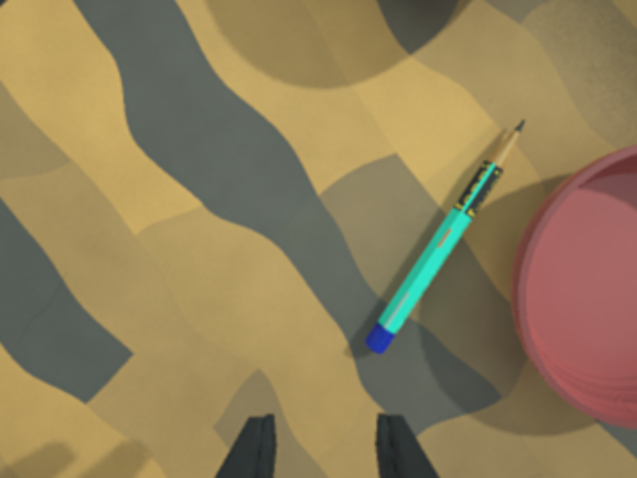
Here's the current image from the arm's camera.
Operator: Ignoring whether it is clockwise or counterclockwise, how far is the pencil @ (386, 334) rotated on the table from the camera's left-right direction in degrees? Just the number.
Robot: 58
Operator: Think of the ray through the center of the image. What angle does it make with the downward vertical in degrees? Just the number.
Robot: 8
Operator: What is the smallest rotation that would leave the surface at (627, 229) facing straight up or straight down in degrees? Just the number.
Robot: 0
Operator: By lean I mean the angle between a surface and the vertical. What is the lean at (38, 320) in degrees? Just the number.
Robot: 90
